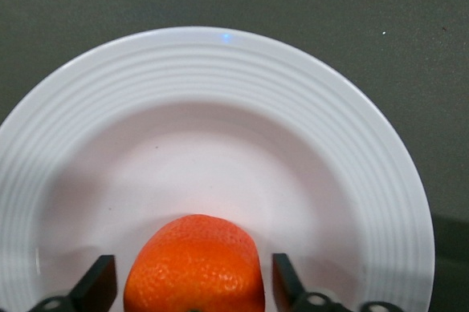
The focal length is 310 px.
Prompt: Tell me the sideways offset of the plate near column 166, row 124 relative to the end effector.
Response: That's 0.013 m to the left.

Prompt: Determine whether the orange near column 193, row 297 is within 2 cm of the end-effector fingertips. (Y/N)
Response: N

